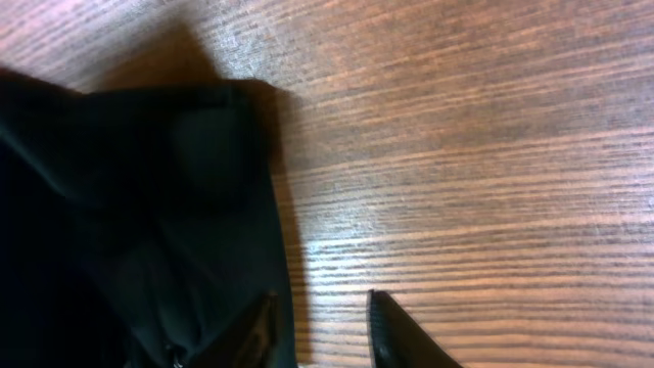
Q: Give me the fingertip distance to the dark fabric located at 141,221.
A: 4.5 inches
